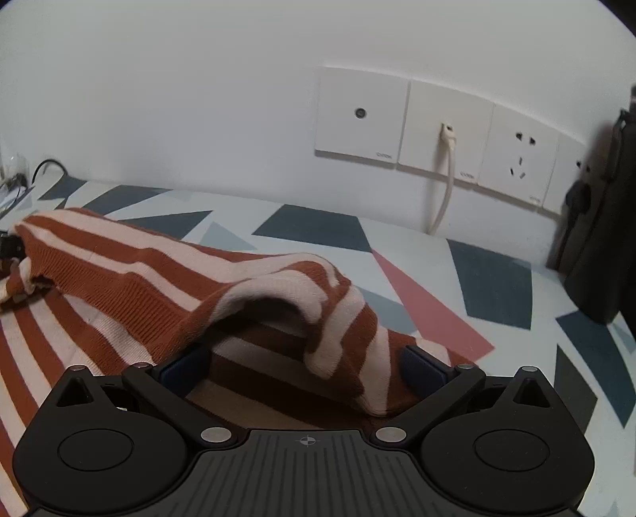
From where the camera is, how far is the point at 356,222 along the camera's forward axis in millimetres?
300

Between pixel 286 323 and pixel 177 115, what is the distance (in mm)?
305

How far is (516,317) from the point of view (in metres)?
0.20

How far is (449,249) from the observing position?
270mm

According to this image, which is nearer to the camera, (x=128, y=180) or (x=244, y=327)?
(x=244, y=327)

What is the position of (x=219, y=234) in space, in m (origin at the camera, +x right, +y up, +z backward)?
(-0.079, 0.039, -0.267)

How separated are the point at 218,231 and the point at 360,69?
0.21 meters

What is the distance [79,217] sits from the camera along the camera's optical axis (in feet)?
0.62

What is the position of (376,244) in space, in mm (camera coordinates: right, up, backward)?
(67, 29, -268)

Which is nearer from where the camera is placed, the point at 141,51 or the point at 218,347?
the point at 218,347

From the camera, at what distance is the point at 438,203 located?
285 mm

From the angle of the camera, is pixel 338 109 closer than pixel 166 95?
Yes

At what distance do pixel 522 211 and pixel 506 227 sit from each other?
0.089 ft

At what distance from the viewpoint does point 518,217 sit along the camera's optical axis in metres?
0.26

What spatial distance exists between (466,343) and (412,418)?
141 mm

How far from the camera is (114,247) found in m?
0.18

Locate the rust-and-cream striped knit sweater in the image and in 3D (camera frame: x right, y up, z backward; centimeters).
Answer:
(167, 278), at (-8.7, -0.2, -17.5)

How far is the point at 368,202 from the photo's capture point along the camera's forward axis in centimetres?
31.0
